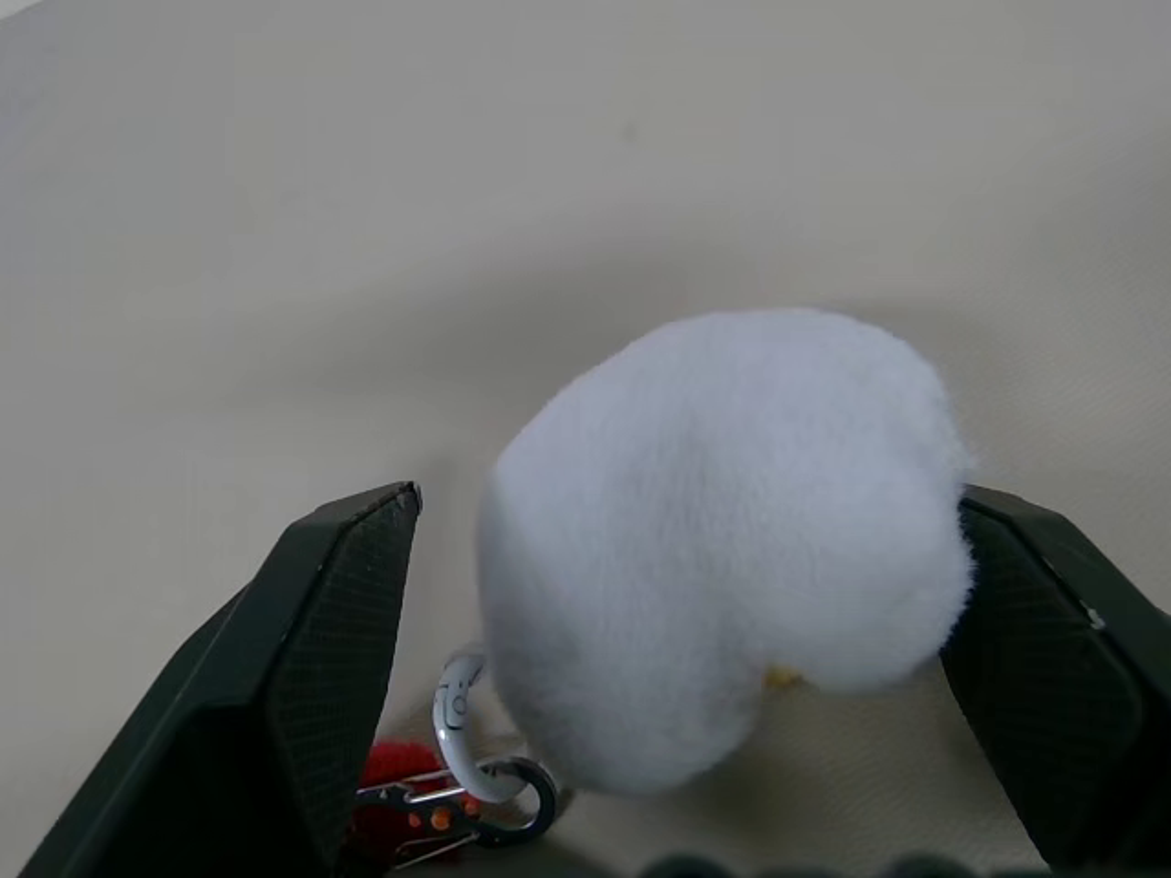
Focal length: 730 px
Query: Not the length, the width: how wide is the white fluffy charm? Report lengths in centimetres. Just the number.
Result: 4.2
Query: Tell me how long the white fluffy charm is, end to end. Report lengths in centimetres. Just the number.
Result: 6.2
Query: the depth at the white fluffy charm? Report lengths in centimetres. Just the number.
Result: 7.2
